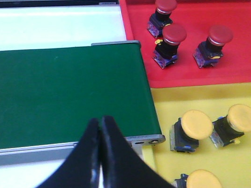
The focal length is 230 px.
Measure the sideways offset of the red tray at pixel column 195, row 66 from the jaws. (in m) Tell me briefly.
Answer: 0.170 m right, approximately.
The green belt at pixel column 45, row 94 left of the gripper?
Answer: yes
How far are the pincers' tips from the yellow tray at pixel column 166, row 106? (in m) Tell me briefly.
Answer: 0.286 m.
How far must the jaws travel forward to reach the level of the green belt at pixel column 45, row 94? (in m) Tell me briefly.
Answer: 0.184 m in the pointing direction.
